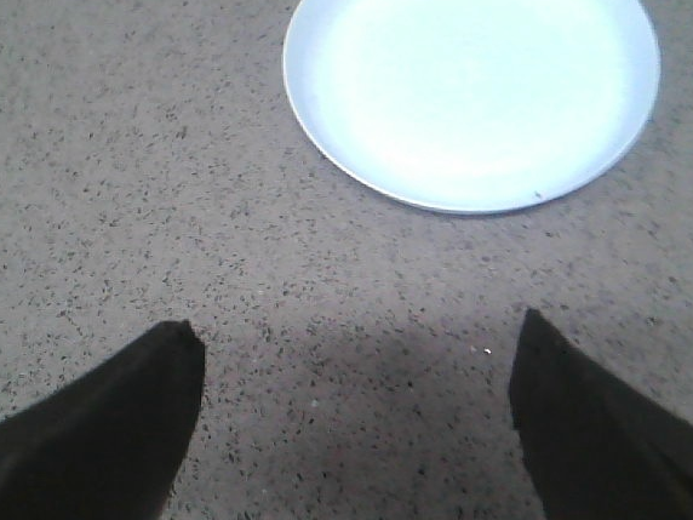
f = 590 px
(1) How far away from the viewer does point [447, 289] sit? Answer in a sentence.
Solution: Point [447, 289] is at a depth of 0.270 meters.
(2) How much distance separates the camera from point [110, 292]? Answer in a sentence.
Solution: The depth of point [110, 292] is 0.287 meters.
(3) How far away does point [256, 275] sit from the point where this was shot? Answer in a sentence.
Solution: The depth of point [256, 275] is 0.283 meters.
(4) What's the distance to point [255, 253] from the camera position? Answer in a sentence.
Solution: The camera depth at point [255, 253] is 0.288 meters.
